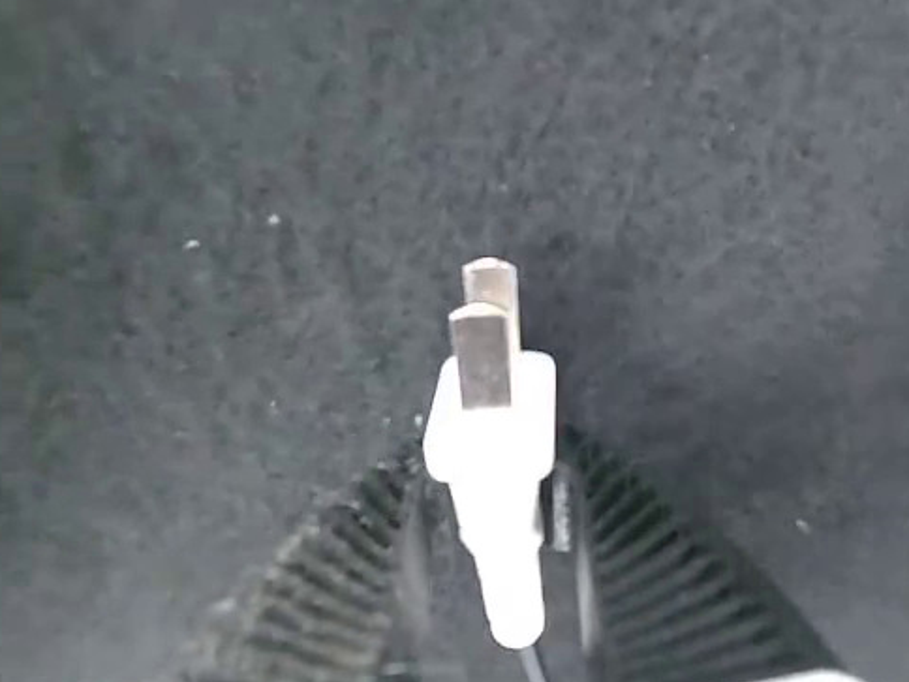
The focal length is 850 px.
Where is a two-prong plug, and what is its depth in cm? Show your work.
Location: (493, 444)
Edge pixels: (425, 454), (554, 454)
Size in the image = 554 - 425 = 129 px
Actual size ≈ 1.6 cm
Distance = focal length * actual size / size in the image = 850 * 1.6 / 129 = 10.5 cm
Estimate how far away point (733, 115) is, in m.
0.11
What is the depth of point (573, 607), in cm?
13.6
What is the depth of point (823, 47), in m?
0.10
